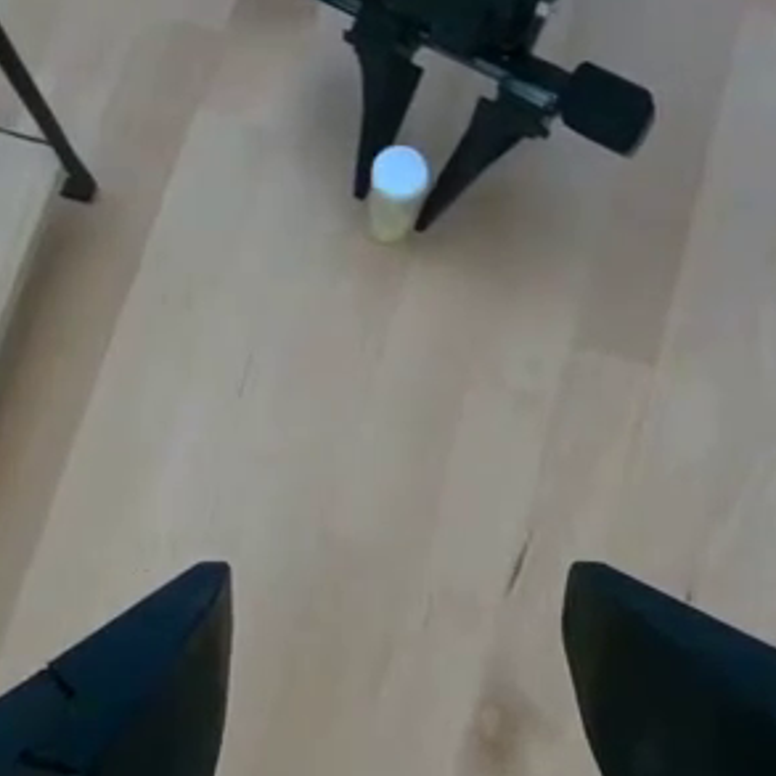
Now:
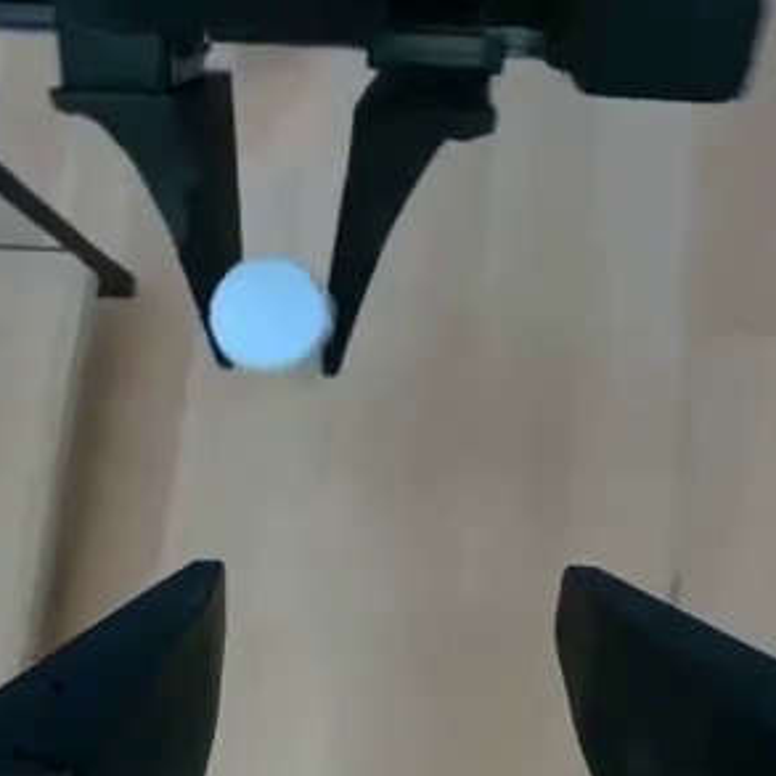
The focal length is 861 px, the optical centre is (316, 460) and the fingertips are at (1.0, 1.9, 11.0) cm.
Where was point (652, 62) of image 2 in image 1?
[592, 117]
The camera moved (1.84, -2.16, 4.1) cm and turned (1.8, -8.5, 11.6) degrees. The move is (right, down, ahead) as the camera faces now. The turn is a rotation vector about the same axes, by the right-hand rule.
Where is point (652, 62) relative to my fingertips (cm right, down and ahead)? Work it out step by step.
In image 1: (592, 117)
Lens distortion: too large to triangulate
Estimated depth ≈ 16.4 cm
Right of the camera ≈ 6.5 cm
Down from the camera ≈ -7.7 cm
Offset = (right, down, depth) - fingertips = (6.5, -7.7, 16.4) - (1.0, 1.9, 11.0) = (5.5, -9.6, 5.4) cm
Would closing now pinch that exact spot? no
